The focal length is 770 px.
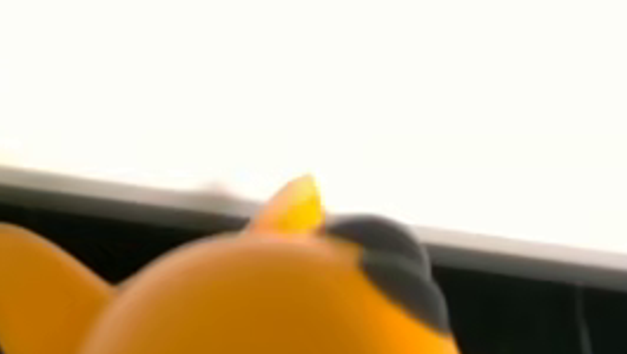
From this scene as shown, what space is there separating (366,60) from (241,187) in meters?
0.065

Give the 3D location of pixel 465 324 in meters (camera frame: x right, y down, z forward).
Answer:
(0.060, 0.060, 0.320)

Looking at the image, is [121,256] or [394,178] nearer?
[394,178]

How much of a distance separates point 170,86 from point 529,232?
12.4 centimetres

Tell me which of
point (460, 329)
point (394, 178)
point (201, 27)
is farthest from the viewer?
point (460, 329)

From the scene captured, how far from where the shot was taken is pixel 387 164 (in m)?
0.249

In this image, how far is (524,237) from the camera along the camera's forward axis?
23.8cm

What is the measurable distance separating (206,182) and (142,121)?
0.033 m

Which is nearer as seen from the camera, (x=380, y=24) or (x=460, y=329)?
(x=380, y=24)

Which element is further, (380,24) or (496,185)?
(380,24)

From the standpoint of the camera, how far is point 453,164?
0.250 metres

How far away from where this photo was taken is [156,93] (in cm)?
26.0

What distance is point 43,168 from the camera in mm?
242

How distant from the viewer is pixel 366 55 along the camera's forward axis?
271mm

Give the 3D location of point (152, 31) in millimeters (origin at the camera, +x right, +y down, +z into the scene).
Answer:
(-59, -52, 274)

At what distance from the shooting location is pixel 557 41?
27.6 cm

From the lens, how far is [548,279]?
333 millimetres

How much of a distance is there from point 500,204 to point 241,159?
0.265 ft

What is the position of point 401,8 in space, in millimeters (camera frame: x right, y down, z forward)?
(30, -59, 282)

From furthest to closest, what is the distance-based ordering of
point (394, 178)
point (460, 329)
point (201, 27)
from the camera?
point (460, 329) → point (201, 27) → point (394, 178)

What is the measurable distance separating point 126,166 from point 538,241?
0.129 meters

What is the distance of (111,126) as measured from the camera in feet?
0.827

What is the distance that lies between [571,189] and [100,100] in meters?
0.154
